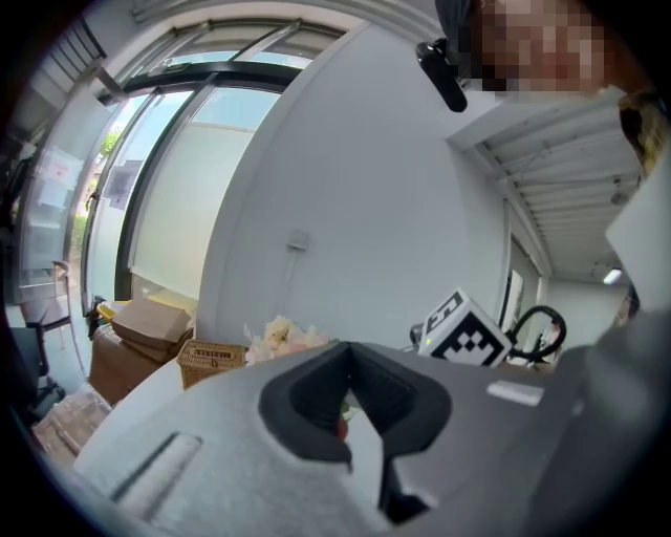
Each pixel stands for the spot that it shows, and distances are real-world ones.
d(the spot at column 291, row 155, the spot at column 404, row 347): 1.271 meters
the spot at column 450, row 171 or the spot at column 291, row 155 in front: the spot at column 291, row 155
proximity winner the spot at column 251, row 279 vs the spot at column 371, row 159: the spot at column 251, row 279
